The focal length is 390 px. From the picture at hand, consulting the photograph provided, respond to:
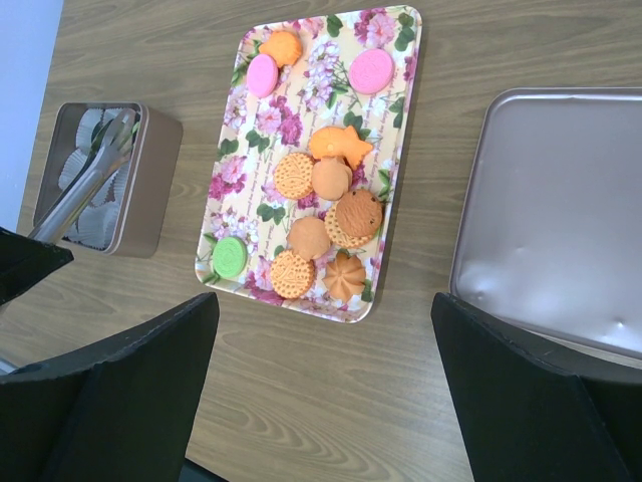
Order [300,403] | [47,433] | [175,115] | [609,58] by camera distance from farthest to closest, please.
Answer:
[175,115]
[300,403]
[609,58]
[47,433]

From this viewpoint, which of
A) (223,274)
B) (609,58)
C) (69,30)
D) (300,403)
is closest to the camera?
(609,58)

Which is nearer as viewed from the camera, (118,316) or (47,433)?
(47,433)

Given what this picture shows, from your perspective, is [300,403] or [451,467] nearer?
[451,467]

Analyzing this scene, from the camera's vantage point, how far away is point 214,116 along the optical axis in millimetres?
464

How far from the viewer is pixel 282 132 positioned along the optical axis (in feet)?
1.348

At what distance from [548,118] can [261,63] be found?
28.3cm

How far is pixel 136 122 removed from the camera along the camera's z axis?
0.461 metres

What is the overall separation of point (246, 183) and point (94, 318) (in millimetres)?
308

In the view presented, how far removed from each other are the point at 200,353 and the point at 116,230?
1.244ft

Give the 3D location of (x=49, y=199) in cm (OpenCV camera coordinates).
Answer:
(-38.3, -6.3, 53.7)

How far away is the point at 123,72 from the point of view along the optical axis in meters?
0.554

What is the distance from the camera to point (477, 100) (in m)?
0.326

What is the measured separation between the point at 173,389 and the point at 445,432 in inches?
10.89

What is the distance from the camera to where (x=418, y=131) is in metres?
0.348

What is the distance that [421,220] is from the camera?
34.0cm

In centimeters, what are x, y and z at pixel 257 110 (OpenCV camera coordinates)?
(-7.6, -14.7, 42.9)

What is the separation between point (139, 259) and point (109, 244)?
0.061 meters

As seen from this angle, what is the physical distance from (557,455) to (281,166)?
35.2cm

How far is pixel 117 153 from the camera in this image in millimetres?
435

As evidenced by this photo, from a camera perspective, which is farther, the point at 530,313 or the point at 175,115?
the point at 175,115

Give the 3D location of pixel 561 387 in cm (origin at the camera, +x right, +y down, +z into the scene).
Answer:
(4.3, 2.6, 7.1)

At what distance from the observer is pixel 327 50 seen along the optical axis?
395mm
